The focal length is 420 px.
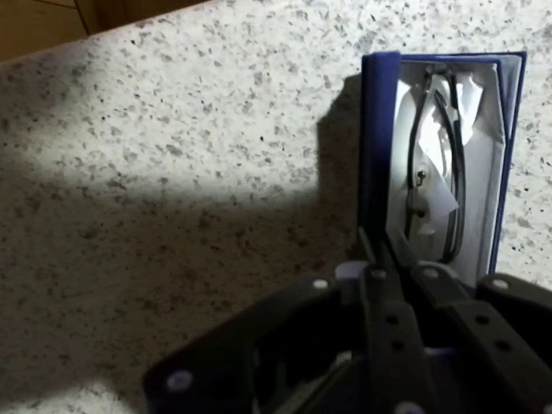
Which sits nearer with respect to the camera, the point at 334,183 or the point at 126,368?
the point at 334,183

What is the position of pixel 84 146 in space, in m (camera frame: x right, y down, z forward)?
(-0.116, -0.037, 0.264)

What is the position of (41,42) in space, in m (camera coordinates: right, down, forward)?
(-0.470, -0.332, 0.880)

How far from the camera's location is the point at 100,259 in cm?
28.9

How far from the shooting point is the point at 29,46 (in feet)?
2.771

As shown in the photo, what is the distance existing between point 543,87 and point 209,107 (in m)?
0.195

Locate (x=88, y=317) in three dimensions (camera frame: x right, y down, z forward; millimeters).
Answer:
(-131, 78, 305)

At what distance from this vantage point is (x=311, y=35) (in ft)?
0.765

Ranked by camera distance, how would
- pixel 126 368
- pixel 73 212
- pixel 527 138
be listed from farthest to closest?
1. pixel 126 368
2. pixel 73 212
3. pixel 527 138

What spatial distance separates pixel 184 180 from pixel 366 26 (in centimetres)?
14.0

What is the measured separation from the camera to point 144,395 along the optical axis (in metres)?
0.081

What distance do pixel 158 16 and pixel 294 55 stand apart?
0.078m

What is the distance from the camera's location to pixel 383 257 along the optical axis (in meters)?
0.139

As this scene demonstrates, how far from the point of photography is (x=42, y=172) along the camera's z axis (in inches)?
10.68

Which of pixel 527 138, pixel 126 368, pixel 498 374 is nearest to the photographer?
pixel 498 374

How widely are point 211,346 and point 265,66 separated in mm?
183

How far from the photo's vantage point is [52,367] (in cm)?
32.1

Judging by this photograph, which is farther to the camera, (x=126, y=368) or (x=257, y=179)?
(x=126, y=368)

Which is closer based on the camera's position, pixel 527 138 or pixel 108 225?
pixel 527 138

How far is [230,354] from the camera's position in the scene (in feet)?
0.305

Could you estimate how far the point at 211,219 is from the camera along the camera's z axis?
0.898 feet

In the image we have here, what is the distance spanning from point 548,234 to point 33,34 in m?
0.952
